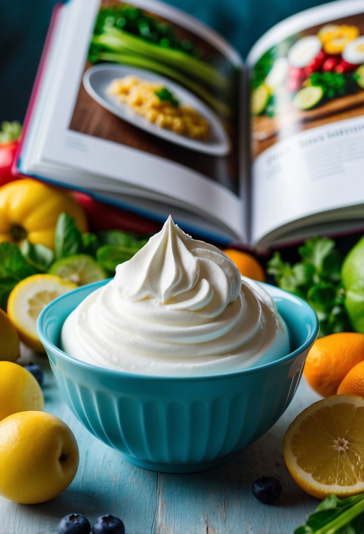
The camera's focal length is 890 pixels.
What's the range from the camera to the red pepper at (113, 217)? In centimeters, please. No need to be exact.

Depth: 76cm.

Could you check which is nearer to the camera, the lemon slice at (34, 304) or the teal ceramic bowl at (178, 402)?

Closer: the teal ceramic bowl

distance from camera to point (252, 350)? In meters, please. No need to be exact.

The depth is 0.51m.

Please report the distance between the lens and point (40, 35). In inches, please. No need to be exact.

Looks like 35in.

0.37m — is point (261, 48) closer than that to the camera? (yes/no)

no

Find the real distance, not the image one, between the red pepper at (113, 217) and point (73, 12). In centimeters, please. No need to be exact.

About 19cm.

